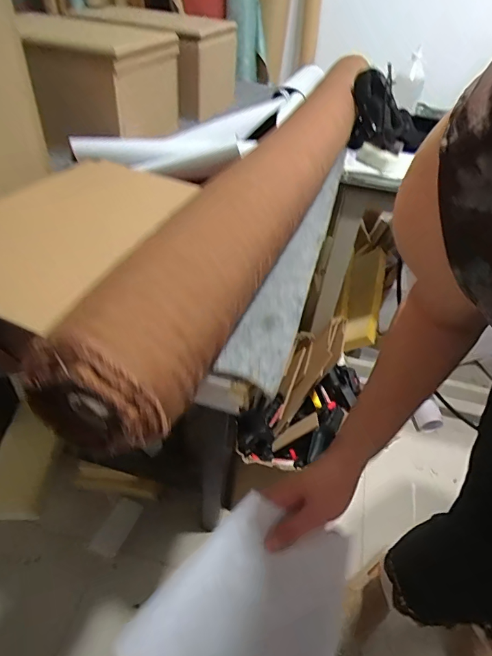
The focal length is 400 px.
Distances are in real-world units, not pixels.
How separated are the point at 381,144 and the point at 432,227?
69.3cm

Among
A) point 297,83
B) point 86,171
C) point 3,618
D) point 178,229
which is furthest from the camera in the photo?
point 297,83

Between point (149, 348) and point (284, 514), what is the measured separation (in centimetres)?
23.0

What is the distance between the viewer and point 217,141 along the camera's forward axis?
31.12 inches

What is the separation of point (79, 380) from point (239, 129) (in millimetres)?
684

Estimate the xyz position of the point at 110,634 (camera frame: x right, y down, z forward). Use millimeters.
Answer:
(-285, 645, 852)

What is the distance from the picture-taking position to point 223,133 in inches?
30.92

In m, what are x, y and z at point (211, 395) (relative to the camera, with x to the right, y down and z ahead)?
(-0.037, 0.073, 0.434)

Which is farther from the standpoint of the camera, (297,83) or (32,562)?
(297,83)

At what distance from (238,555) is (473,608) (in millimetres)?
396

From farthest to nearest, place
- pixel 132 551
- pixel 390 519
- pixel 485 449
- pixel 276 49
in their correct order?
pixel 276 49, pixel 390 519, pixel 132 551, pixel 485 449

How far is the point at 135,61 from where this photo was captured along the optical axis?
2.266 ft

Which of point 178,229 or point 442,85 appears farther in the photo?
point 442,85

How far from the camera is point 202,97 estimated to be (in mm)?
1013

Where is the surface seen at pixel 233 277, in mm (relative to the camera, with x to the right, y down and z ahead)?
(-12, -49, 392)

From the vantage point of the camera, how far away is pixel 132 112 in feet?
2.752

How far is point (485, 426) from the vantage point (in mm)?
567

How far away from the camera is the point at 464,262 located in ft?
0.755

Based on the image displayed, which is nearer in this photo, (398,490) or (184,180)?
(184,180)

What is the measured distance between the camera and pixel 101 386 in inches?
10.93

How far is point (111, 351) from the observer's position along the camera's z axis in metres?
0.284

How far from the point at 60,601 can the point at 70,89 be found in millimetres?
1052

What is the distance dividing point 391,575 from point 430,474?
1.527 ft
